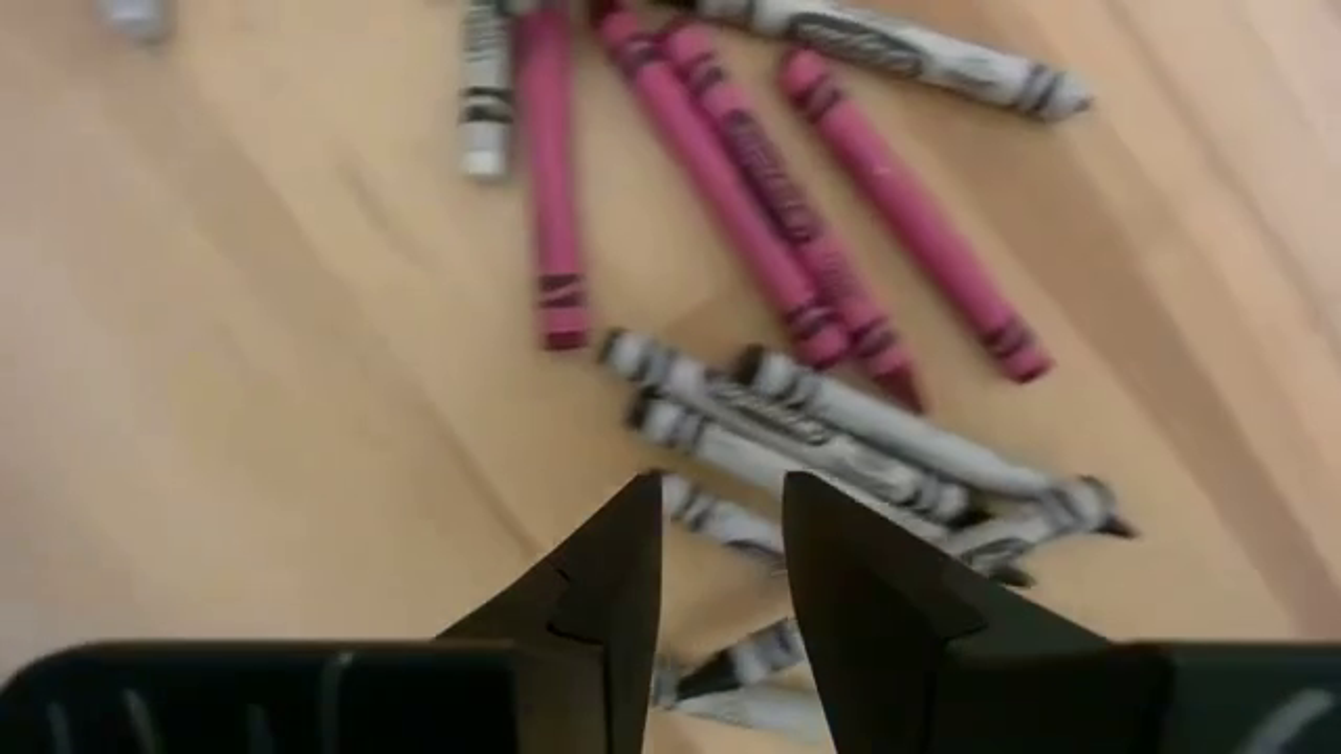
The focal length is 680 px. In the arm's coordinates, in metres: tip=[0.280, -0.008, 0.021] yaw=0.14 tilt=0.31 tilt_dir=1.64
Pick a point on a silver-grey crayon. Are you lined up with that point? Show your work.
Silver-grey crayon: pixel (640, 359)
Going straight down, the gripper lands at: (717, 470)
Gap right in the image: about -0.015 m
Gap up in the image: about 0.022 m
Image right, in the arm's axes = (cos(yaw), sin(yaw)) = (cos(0.14), sin(0.14)) = (0.990, 0.140)
Image up, in the arm's axes = (-sin(yaw), cos(yaw)) = (-0.140, 0.990)
Move = gap right * image right + gap up * image up = -0.015 * (0.990, 0.140) + 0.022 * (-0.140, 0.990) = (-0.018, 0.020) m
Goal = tip + move = (0.280, -0.008) + (-0.018, 0.020) = (0.262, 0.012) m
Distance to move = sqrt((-0.018)^2 + 0.020^2) = 0.027 m
Lined up (within 0.02 m)? 0.027 >= 0.02, so no
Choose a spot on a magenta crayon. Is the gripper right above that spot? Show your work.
Magenta crayon: pixel (914, 218)
Going straight down, the gripper lands at: (717, 470)
Gap right in the image: about 0.038 m
Gap up in the image: about 0.050 m
Image right, in the arm's axes = (cos(yaw), sin(yaw)) = (cos(0.14), sin(0.14)) = (0.990, 0.140)
Image up, in the arm's axes = (-sin(yaw), cos(yaw)) = (-0.140, 0.990)
Move = gap right * image right + gap up * image up = 0.038 * (0.990, 0.140) + 0.050 * (-0.140, 0.990) = (0.031, 0.055) m
Goal = tip + move = (0.280, -0.008) + (0.031, 0.055) = (0.311, 0.047) m
Distance to move = sqrt(0.031^2 + 0.055^2) = 0.063 m
Lined up (within 0.02 m)? 0.063 >= 0.02, so no
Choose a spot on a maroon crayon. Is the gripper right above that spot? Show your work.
Maroon crayon: pixel (686, 42)
Going straight down, the gripper lands at: (717, 470)
Gap right in the image: about -0.007 m
Gap up in the image: about 0.082 m
Image right, in the arm's axes = (cos(yaw), sin(yaw)) = (cos(0.14), sin(0.14)) = (0.990, 0.140)
Image up, in the arm's axes = (-sin(yaw), cos(yaw)) = (-0.140, 0.990)
Move = gap right * image right + gap up * image up = -0.007 * (0.990, 0.140) + 0.082 * (-0.140, 0.990) = (-0.018, 0.080) m
Goal = tip + move = (0.280, -0.008) + (-0.018, 0.080) = (0.262, 0.072) m
Distance to move = sqrt((-0.018)^2 + 0.080^2) = 0.082 m
Lined up (within 0.02 m)? 0.082 >= 0.02, so no
